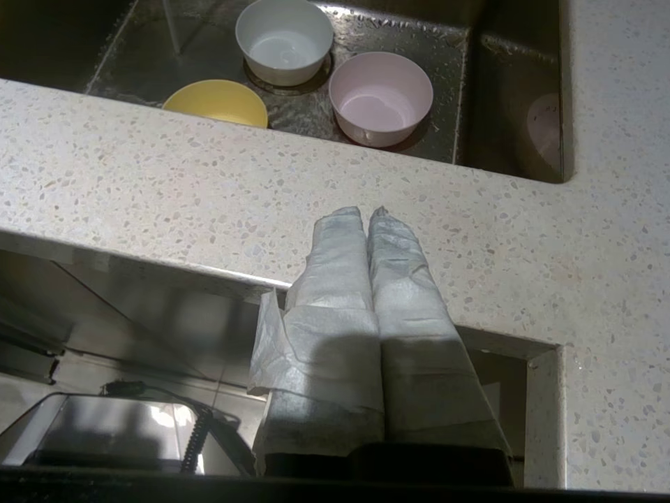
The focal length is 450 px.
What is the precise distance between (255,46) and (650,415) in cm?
58.1

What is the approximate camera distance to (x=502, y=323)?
0.783 ft

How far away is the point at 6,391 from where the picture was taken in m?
0.98

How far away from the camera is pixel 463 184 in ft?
0.89

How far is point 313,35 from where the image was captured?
0.61 metres

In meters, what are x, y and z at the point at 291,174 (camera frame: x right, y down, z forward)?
(-0.026, -0.046, 0.267)

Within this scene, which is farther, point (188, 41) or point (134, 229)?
point (188, 41)

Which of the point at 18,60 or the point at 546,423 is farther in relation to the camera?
the point at 18,60

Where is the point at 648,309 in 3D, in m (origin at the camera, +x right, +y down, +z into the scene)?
(0.168, 0.031, 0.247)

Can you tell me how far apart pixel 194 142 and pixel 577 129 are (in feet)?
0.80

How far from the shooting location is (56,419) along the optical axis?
738 mm

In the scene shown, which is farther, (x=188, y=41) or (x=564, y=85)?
(x=188, y=41)

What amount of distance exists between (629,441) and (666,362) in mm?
48

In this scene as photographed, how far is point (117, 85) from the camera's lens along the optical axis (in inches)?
22.64

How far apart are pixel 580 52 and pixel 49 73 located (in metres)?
0.54

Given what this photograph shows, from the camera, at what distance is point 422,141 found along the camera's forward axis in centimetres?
55.5

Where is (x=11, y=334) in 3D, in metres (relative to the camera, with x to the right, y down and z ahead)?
(-0.614, 0.157, 0.830)

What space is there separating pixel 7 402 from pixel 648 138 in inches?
47.97

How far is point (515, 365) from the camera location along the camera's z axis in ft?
0.90

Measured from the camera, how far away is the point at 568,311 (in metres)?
0.24

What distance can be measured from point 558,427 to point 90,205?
0.27 meters
